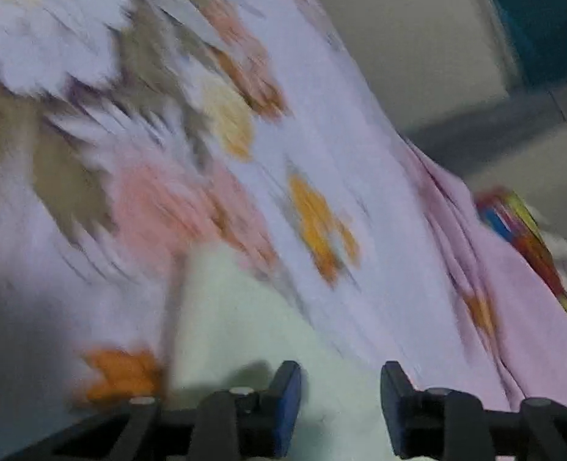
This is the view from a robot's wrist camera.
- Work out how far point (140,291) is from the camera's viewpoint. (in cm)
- around 14.3 centimeters
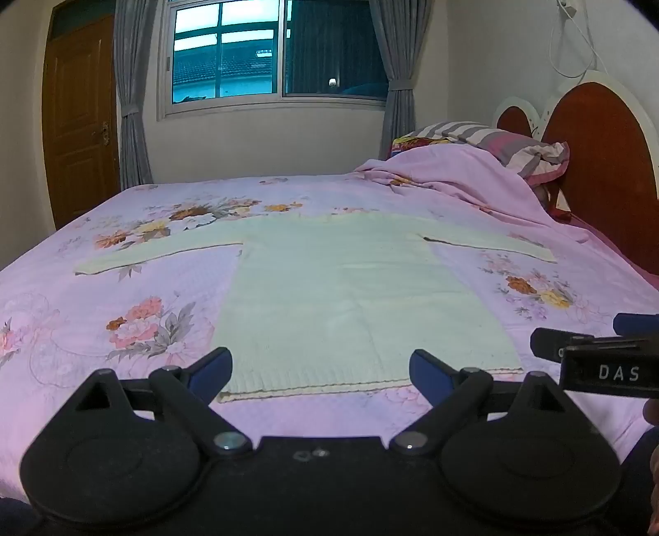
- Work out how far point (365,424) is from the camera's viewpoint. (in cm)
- around 24.5 centimeters
